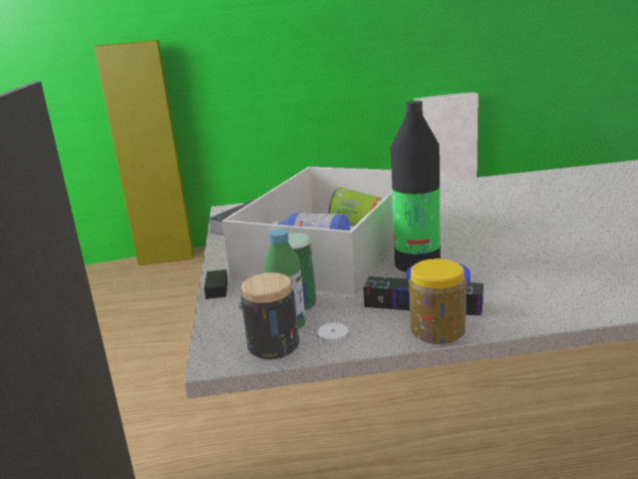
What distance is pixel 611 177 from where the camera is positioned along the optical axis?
160.3cm

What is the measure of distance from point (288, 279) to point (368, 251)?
262mm

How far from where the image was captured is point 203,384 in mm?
884

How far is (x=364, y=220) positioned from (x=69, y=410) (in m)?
0.847

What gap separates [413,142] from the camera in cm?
107.1

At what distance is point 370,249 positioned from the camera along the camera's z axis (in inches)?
44.93

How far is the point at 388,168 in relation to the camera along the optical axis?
3925 millimetres

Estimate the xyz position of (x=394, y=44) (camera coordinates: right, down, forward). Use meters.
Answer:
(0.447, -1.159, 3.665)

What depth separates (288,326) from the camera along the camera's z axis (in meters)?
0.903

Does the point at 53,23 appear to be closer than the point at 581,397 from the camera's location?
No

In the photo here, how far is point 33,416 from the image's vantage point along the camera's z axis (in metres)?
1.219

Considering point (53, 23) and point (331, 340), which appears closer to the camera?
point (331, 340)

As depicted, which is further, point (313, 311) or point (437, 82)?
point (437, 82)

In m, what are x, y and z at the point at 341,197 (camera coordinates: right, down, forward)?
(0.047, -0.088, 1.284)

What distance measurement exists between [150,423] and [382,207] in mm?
1440

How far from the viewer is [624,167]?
5.497ft

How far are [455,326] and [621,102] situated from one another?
12.860 ft
